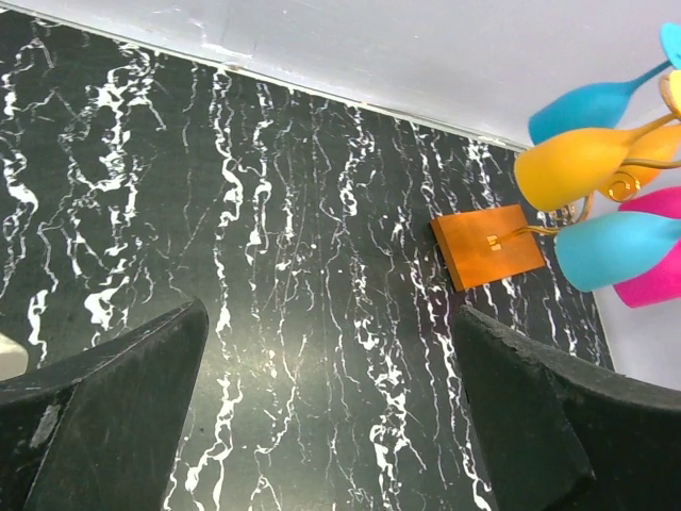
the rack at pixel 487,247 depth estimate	683 mm
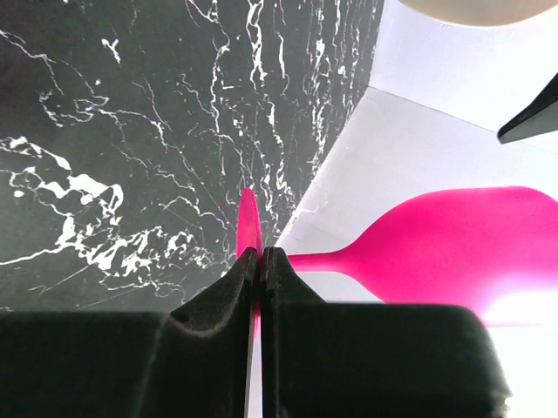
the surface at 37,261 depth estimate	204 mm
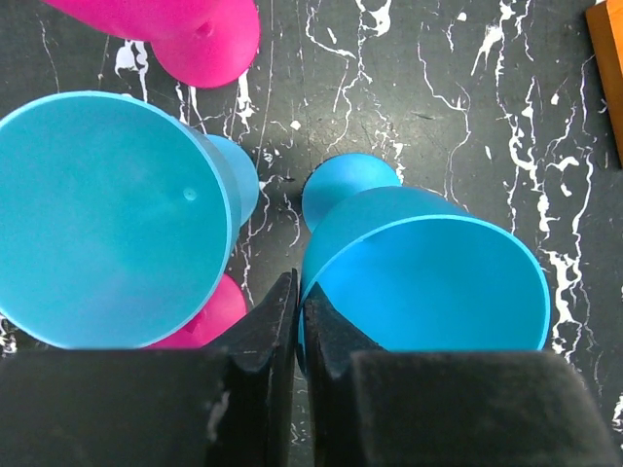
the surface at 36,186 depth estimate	135 mm
